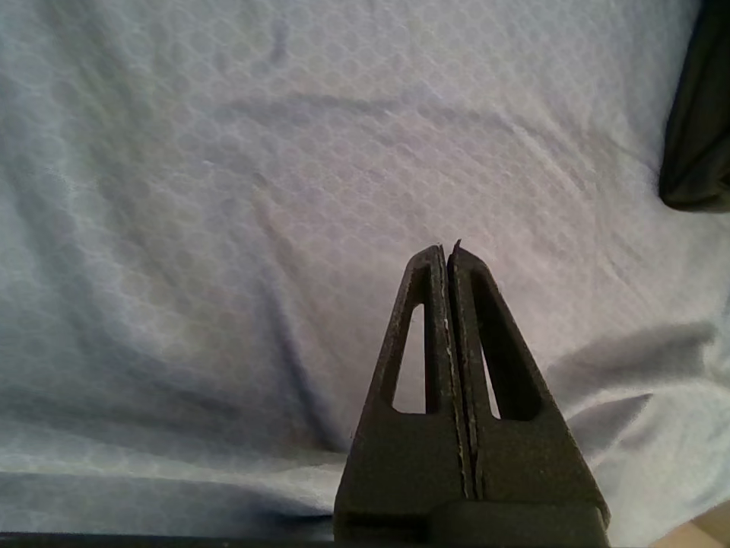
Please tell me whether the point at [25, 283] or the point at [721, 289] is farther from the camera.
point at [721, 289]

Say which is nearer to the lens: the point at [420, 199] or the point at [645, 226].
point at [420, 199]

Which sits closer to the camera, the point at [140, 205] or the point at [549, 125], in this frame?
point at [140, 205]

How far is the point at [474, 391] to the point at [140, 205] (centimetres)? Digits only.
11.5

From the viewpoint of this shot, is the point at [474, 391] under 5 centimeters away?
no

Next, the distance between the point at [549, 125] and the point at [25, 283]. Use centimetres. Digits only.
21.1

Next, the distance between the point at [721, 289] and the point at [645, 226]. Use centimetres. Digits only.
10.6

